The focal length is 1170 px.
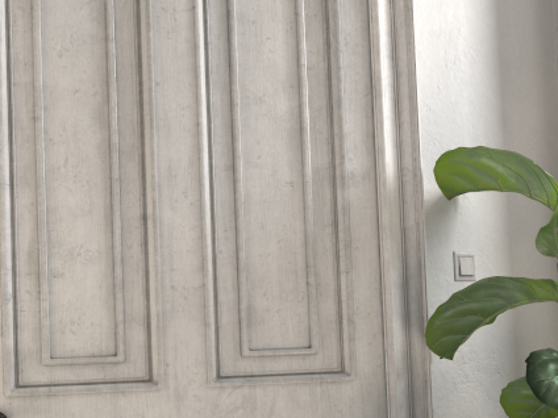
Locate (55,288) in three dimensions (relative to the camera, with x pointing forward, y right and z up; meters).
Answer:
(2.83, -0.54, -0.19)

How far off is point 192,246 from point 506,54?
1.11m

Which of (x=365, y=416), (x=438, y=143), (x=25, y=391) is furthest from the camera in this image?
(x=438, y=143)

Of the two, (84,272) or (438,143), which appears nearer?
(84,272)

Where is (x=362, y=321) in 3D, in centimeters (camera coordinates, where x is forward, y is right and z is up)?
(297, 21, -29)

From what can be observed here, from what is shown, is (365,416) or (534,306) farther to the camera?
(534,306)

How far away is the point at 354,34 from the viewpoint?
10.0ft

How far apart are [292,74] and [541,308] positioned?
1.00 metres

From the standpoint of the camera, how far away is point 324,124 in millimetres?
3035

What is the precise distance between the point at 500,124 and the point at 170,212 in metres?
1.02

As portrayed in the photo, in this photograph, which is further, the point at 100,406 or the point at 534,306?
the point at 534,306

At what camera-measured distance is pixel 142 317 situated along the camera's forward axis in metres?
2.87

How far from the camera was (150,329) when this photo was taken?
2.87m

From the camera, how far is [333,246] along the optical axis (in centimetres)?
300

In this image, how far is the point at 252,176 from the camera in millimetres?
2975

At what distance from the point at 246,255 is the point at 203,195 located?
19 centimetres

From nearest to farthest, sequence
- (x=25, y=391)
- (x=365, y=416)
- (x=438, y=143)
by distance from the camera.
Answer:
(x=25, y=391)
(x=365, y=416)
(x=438, y=143)

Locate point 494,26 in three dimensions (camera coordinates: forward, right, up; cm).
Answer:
(334, 61, 51)

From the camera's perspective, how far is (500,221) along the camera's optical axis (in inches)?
129

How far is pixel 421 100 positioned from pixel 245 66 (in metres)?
0.49

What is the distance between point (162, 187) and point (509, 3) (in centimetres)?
120

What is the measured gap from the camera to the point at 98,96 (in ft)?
9.55

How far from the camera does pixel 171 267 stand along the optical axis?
9.45ft
